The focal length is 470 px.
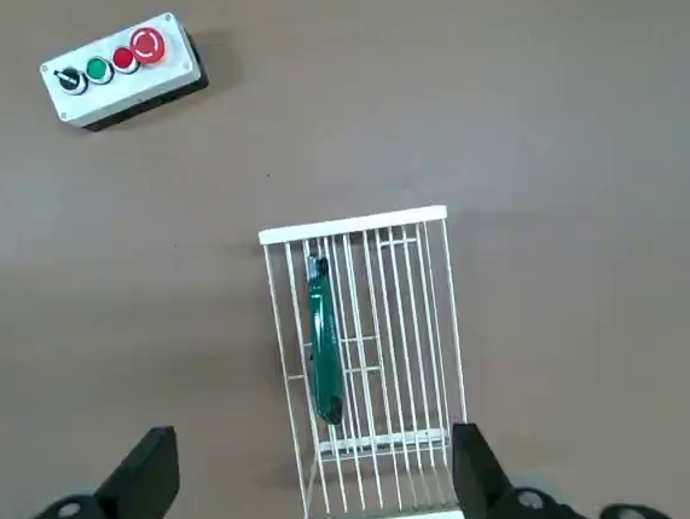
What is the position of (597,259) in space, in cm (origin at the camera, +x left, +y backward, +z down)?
(-32.8, -60.4, 0.0)

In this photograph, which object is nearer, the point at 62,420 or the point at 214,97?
the point at 214,97

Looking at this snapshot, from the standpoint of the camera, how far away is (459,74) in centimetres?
59.0

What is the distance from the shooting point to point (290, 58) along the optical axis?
0.593m

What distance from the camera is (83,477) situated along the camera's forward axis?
0.647 meters

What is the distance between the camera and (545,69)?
0.587 m

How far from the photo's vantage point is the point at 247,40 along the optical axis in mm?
593

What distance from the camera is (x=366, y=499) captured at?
2.096ft

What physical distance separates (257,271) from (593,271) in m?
0.439

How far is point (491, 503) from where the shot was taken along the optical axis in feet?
0.340

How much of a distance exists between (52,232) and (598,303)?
728mm

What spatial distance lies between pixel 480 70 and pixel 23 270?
2.150 feet

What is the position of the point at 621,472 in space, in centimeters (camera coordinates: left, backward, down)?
(-37.6, -62.8, 28.9)

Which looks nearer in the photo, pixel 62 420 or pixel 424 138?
pixel 424 138

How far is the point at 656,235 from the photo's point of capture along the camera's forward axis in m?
0.600

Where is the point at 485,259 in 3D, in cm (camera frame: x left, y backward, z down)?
(-18.2, -60.8, 0.0)

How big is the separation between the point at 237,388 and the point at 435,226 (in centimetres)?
34.2

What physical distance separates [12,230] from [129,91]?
264 mm

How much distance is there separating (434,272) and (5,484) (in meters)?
0.666

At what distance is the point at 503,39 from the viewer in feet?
1.919
